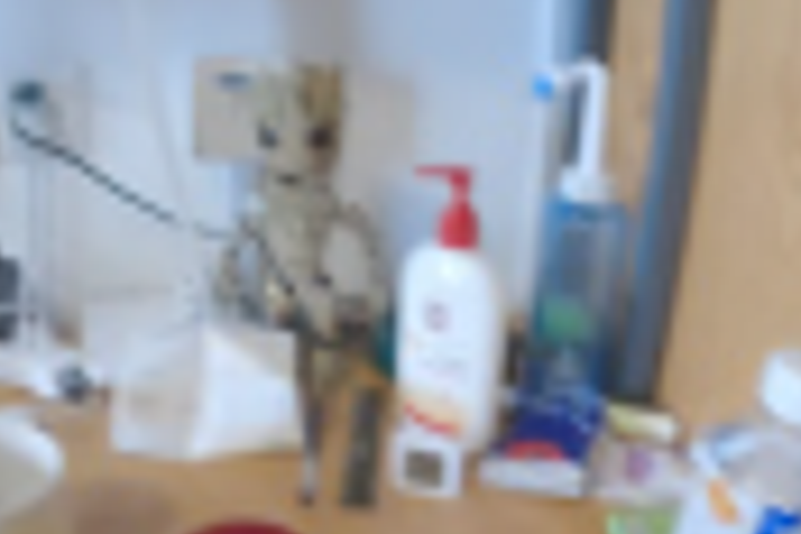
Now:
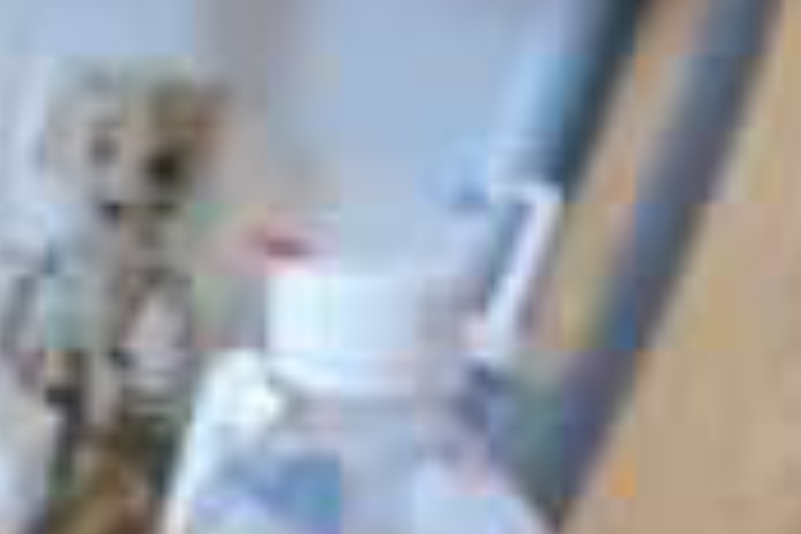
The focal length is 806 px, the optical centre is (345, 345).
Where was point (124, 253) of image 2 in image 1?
[306, 204]
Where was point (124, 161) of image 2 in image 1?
[289, 141]
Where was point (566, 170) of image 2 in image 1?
[598, 36]
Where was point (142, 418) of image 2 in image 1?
[347, 315]
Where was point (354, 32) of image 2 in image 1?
out of view
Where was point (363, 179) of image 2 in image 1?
[446, 84]
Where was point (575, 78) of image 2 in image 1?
out of view
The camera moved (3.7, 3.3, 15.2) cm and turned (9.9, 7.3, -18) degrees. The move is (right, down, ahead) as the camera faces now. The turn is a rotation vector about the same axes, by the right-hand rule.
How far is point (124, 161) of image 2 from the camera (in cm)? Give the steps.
In image 1: (289, 141)
Lens distortion: too large to triangulate
Depth by eye ≈ 39.0 cm
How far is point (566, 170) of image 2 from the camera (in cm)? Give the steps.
In image 1: (598, 36)
Lens distortion: too large to triangulate
Depth by eye ≈ 52.3 cm
